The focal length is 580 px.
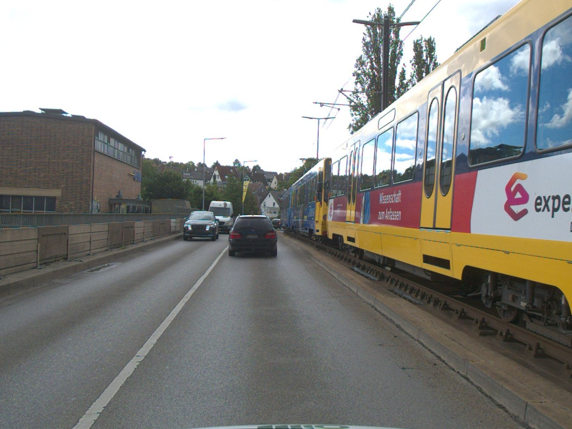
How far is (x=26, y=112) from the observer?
4931cm

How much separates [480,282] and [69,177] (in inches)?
1874

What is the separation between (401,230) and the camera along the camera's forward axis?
33.9ft

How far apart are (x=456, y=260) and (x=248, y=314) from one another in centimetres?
331

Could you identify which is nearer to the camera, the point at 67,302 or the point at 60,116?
the point at 67,302

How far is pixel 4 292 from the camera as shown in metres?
10.1

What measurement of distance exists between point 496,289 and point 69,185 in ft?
157

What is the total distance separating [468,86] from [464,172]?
1096 millimetres

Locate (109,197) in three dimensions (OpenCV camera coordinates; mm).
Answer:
(-17369, -1573, 56369)

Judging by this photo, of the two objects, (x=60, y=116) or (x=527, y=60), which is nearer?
(x=527, y=60)

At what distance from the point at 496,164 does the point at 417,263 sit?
3340 mm

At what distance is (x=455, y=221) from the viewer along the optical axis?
7.59m

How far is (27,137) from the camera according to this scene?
49.5 meters

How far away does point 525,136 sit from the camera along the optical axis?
234 inches

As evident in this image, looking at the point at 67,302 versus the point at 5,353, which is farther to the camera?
the point at 67,302

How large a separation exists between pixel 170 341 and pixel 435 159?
456 centimetres

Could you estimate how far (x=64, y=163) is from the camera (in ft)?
163

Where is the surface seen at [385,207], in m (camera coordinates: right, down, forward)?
(1.99, -0.13, 11.61)

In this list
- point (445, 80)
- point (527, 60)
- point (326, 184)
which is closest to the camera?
point (527, 60)

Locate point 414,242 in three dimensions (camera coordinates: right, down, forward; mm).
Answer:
(2099, 439, 9482)

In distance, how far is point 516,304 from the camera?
19.6 ft

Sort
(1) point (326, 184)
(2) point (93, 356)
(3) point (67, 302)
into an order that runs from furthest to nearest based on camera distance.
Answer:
(1) point (326, 184)
(3) point (67, 302)
(2) point (93, 356)

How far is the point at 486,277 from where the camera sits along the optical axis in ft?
23.5
